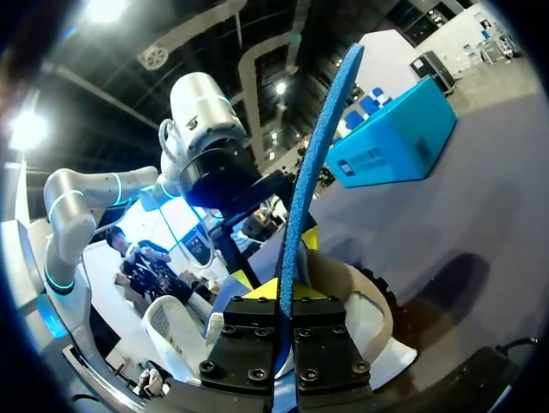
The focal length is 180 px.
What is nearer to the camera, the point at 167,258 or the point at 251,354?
the point at 251,354

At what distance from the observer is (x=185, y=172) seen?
165 mm

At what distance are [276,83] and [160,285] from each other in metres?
7.217

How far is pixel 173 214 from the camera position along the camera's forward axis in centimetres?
168.9

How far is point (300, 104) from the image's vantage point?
7.152 m

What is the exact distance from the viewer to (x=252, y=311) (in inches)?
2.85

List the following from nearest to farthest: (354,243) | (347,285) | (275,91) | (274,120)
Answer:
1. (347,285)
2. (354,243)
3. (275,91)
4. (274,120)

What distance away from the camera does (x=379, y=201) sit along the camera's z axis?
33.7 cm

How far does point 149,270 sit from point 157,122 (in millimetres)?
5310

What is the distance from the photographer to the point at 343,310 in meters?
0.069

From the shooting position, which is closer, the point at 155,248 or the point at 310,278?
the point at 310,278

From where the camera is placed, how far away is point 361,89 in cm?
475.9

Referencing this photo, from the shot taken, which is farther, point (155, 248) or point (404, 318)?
point (155, 248)

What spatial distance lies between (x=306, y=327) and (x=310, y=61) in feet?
26.474

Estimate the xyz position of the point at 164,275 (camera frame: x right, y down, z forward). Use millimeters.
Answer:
(-933, 561, 1246)

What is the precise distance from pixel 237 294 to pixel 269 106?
7.801m

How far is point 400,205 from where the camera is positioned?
26.5cm

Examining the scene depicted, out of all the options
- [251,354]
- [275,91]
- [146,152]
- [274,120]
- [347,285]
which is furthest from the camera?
[274,120]

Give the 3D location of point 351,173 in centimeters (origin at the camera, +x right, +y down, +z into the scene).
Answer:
(22.3, -9.9, 49.6)

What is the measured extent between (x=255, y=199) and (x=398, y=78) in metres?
6.146

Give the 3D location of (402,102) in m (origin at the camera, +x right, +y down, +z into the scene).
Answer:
(0.236, -0.200, 0.240)

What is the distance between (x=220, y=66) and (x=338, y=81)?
6.080 m

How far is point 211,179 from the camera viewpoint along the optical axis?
0.164m
